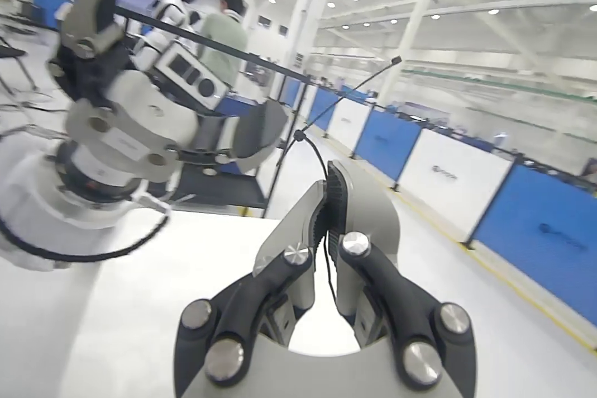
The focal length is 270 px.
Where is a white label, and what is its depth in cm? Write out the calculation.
Pixel: (116, 139)
Endpoints: (106, 133), (144, 155)
Size in the image = √((144 − 106)² + (155 − 133)²) = 44 px
Real size ≈ 2.6 cm
Depth = focal length × real size / size in the image = 270 × 2.6 / 44 = 16.0 cm
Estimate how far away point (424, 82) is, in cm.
647.2
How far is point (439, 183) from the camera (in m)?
3.66
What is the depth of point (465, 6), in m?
4.94
